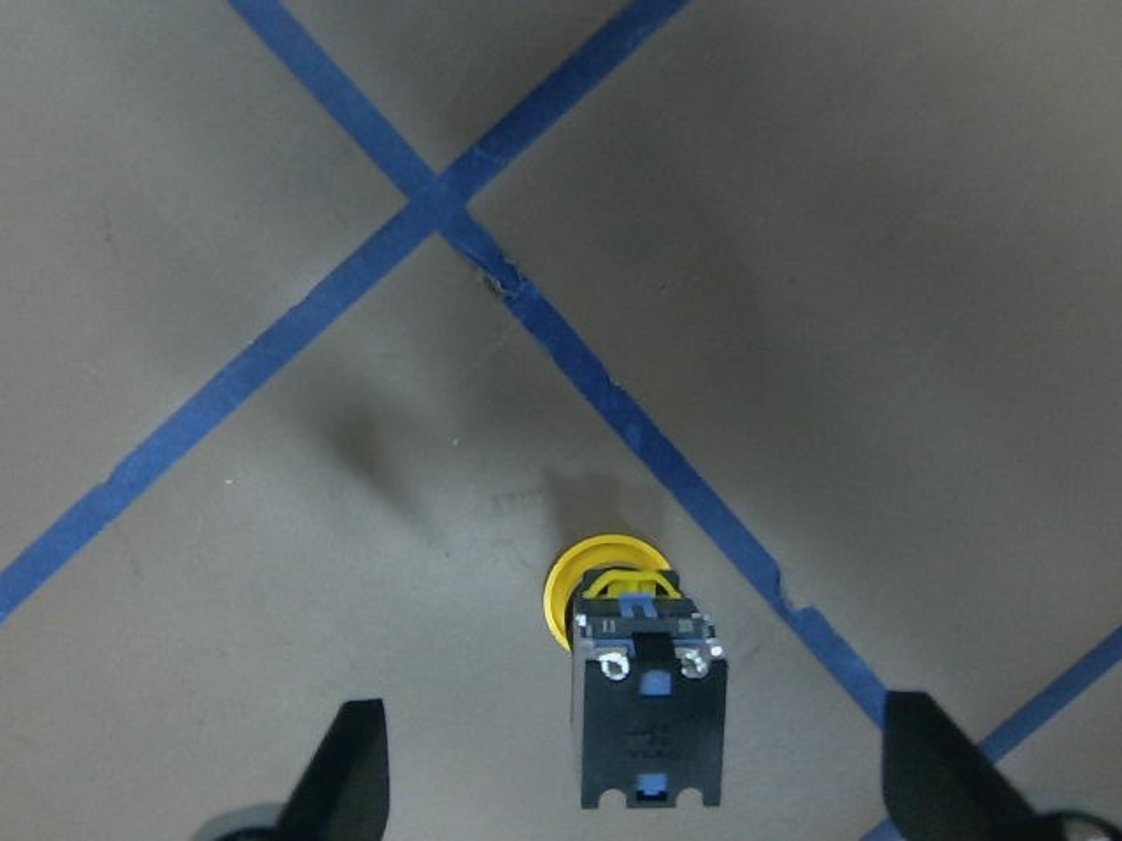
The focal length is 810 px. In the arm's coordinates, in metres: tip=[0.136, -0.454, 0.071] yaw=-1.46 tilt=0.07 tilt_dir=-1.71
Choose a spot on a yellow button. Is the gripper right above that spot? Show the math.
Yellow button: pixel (644, 699)
Going straight down, the gripper lands at: (626, 706)
Offset right in the image ≈ 0.004 m
Offset up in the image ≈ 0.001 m
Image right, in the arm's axes = (cos(yaw), sin(yaw)) = (cos(-1.46), sin(-1.46)) = (0.111, -0.994)
Image up, in the arm's axes = (-sin(yaw), cos(yaw)) = (0.994, 0.111)
Move = offset right × image right + offset up × image up = 0.004 × (0.111, -0.994) + 0.001 × (0.994, 0.111) = (0.001, -0.004) m
New position = tip + move = (0.136, -0.454) + (0.001, -0.004) = (0.137, -0.458) m
Distance to move = √(0.001² + (-0.004)²) = 0.004 m
Lined up (within 0.02 m)? 0.004 < 0.02, so yes
